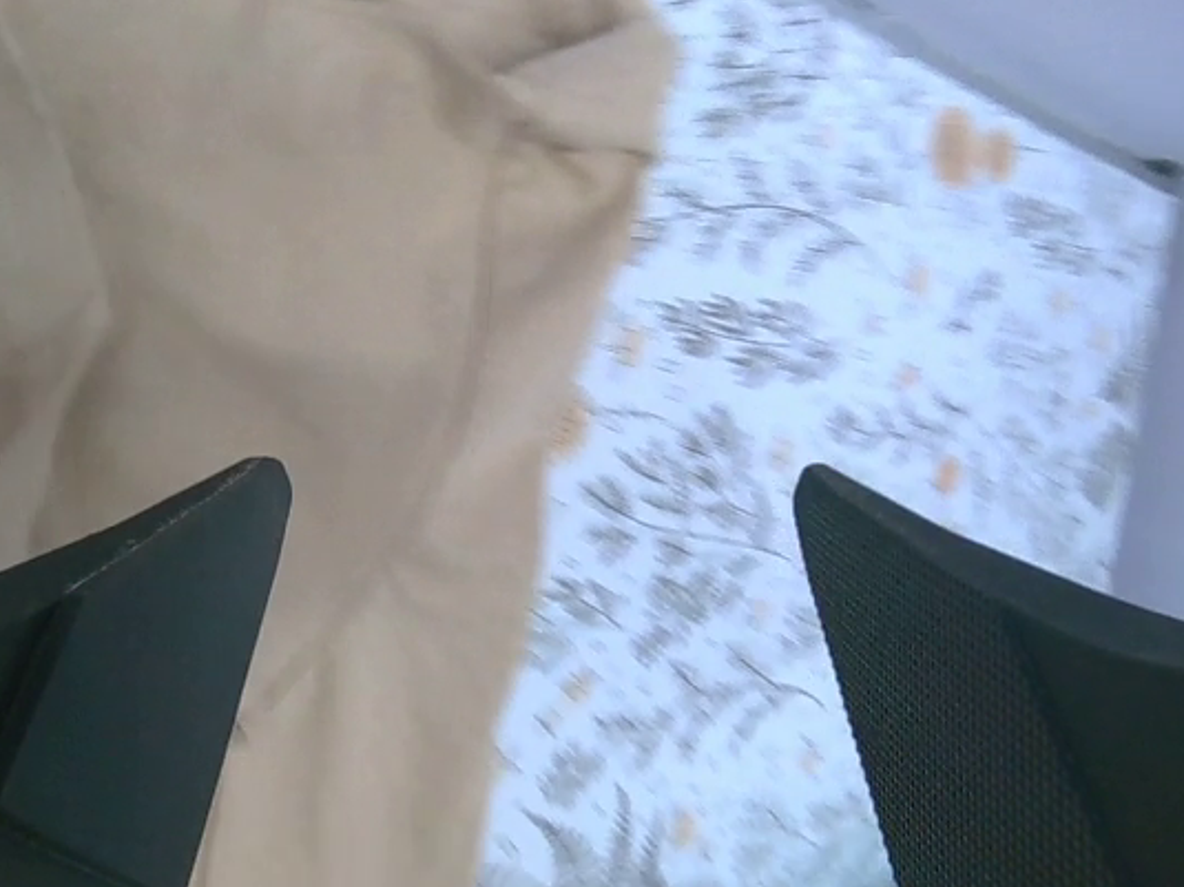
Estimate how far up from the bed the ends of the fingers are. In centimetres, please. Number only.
12.4
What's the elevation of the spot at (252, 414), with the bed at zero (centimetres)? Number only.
0.0
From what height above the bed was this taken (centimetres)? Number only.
24.7
